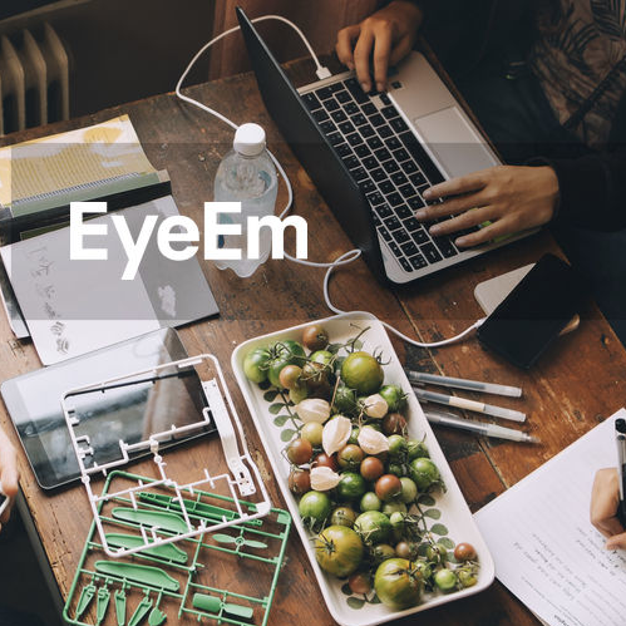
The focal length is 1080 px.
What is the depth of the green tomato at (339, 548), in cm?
111.0
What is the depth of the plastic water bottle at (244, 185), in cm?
140.1
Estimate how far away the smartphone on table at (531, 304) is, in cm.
131.9
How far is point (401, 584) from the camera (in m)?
1.096
